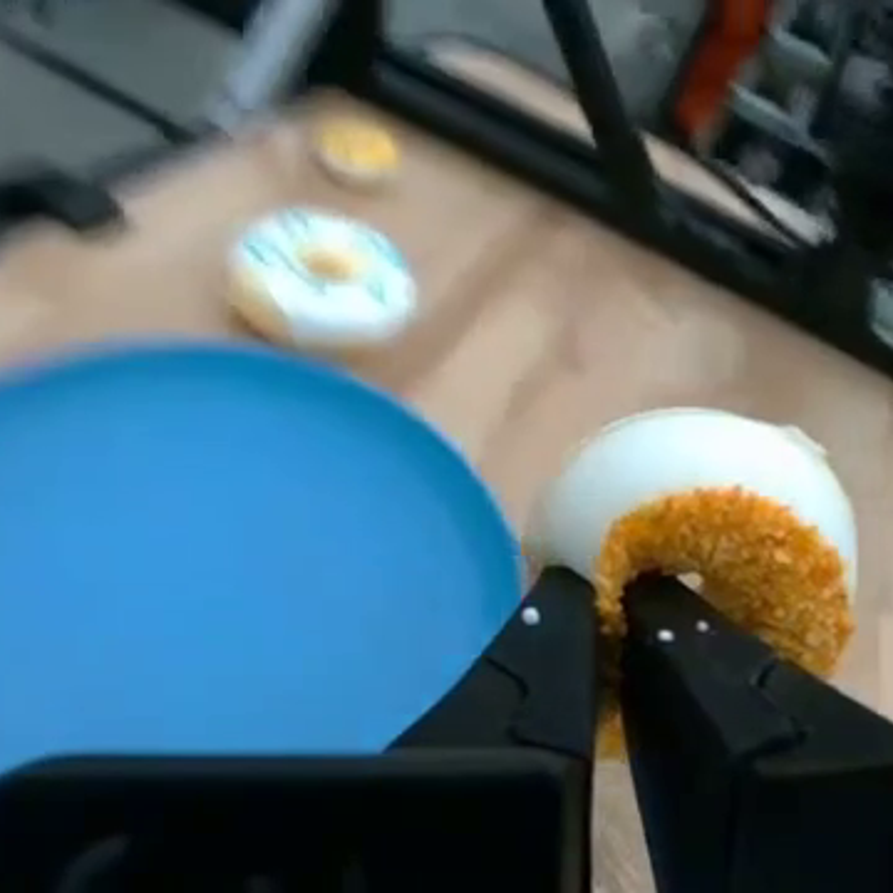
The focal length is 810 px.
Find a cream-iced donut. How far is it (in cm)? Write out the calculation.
Location: (326, 286)
Opposite edges: (231, 279), (413, 279)
Apparent size = 413 - 231 = 182 px
True size ≈ 7.9 cm
Distance from the camera = focal length × true size / apparent size = 810 × 7.9 / 182 = 35.2 cm
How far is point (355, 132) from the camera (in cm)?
47.7
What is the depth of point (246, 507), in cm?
27.7
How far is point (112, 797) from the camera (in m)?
0.04
